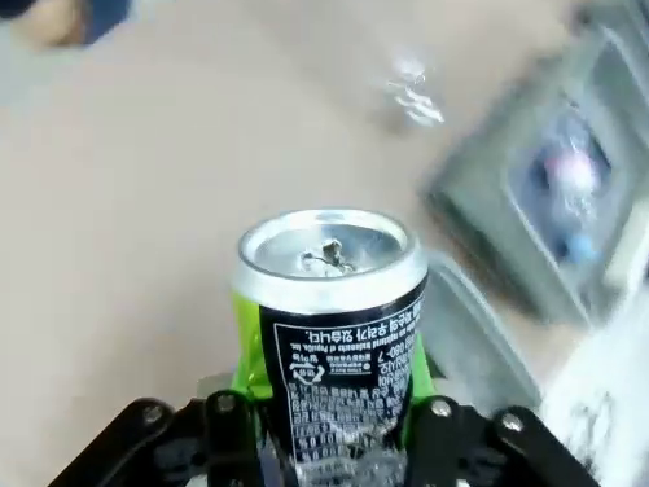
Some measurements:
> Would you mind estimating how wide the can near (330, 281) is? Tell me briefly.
roughly 1.7 inches
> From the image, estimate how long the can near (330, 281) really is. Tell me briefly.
I'd guess 2.7 inches.
